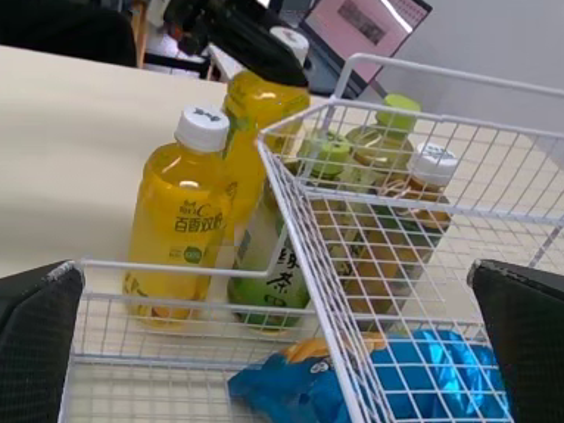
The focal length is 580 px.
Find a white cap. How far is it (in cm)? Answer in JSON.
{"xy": [202, 127], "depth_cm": 32.0}
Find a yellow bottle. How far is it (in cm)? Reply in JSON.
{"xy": [183, 204], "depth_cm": 33.8}
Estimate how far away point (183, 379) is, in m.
0.37
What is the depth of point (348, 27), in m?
1.17
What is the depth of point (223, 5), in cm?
34.8
